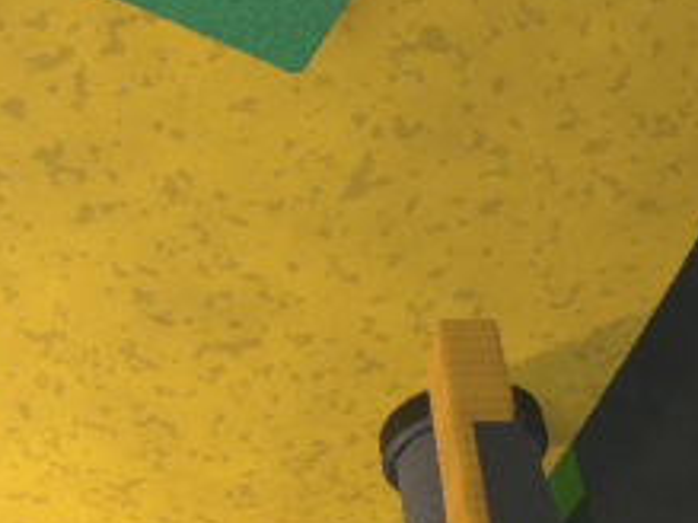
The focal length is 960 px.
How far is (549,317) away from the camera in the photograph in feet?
1.494

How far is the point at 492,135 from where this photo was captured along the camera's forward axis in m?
0.378

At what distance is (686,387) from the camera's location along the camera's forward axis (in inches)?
33.51

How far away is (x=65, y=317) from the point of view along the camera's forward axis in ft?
1.399

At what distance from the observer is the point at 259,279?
16.55 inches

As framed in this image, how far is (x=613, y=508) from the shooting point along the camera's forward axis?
948 mm

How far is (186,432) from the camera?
0.491 m
